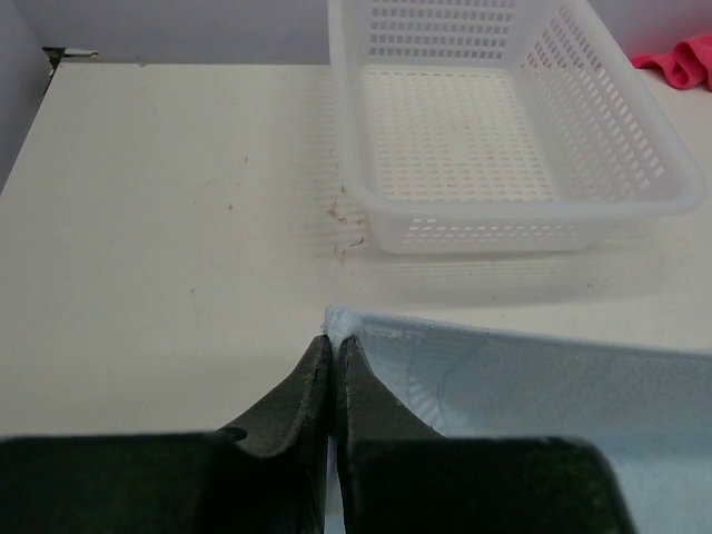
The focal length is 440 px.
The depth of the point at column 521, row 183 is 43 centimeters.
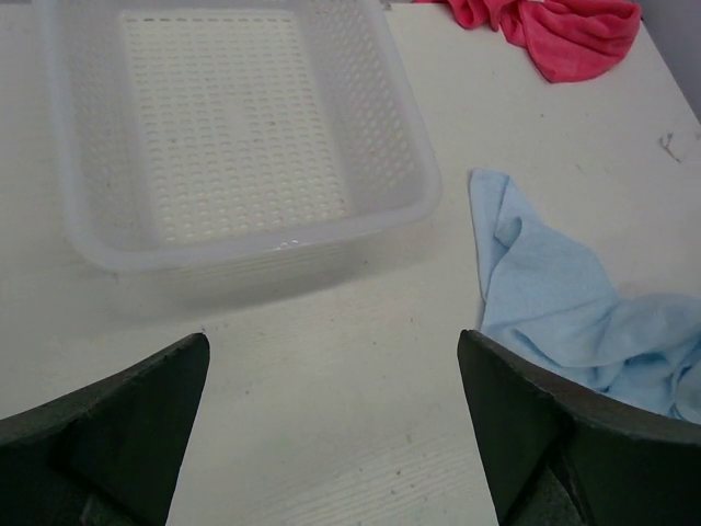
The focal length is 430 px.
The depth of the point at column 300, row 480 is 34 centimeters.
